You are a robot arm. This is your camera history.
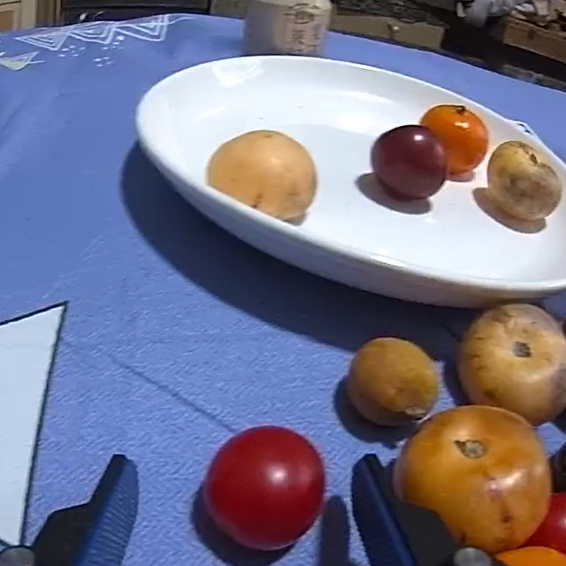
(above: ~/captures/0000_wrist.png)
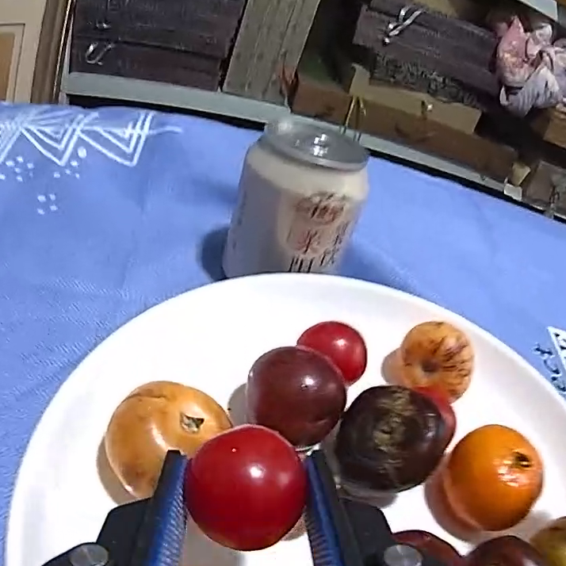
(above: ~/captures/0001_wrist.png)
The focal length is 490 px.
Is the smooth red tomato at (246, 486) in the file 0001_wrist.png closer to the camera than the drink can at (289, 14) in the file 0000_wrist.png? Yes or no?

yes

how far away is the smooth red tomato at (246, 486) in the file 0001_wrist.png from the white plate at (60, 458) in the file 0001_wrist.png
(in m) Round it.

0.07

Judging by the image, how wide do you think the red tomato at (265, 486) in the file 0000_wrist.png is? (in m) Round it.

0.03

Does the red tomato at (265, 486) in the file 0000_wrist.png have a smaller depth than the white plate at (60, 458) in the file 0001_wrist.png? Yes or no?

yes

